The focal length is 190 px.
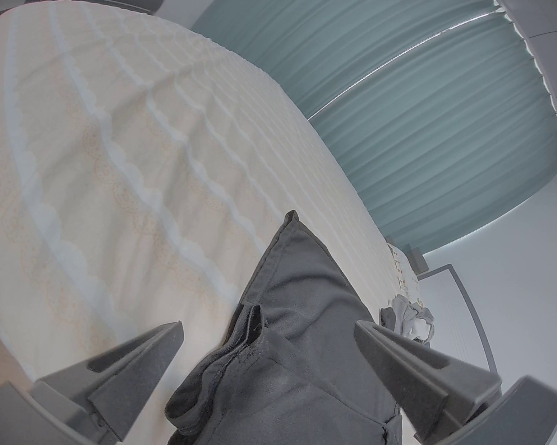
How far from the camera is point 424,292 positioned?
1.248 metres

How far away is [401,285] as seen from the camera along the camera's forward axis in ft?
3.443

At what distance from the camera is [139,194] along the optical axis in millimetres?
124

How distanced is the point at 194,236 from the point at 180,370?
0.337 feet

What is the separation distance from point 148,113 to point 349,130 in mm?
1591

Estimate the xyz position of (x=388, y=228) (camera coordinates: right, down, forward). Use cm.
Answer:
(108.2, 4.3, 169.7)

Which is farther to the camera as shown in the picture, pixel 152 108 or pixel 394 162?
pixel 394 162

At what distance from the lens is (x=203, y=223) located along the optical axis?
0.162 meters

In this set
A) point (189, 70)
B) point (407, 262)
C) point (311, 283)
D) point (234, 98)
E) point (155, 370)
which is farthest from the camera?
point (407, 262)

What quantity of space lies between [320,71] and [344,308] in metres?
1.703

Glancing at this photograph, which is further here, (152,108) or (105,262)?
(152,108)

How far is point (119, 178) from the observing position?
0.116 m

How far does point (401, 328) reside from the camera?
512mm

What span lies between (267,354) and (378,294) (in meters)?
0.546

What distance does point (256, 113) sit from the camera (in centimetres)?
43.1

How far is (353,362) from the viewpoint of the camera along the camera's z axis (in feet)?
0.787

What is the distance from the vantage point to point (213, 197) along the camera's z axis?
188mm

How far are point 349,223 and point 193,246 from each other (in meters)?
0.574

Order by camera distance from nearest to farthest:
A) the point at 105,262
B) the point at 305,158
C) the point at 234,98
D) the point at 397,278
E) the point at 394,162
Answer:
the point at 105,262 < the point at 234,98 < the point at 305,158 < the point at 397,278 < the point at 394,162

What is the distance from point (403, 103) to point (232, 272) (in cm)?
177.0

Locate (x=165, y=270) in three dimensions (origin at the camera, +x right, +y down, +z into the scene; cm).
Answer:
(-7.9, 3.3, 11.5)

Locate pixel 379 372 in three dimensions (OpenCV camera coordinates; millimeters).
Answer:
(46, 65, 62)

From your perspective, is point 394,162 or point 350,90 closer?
point 350,90
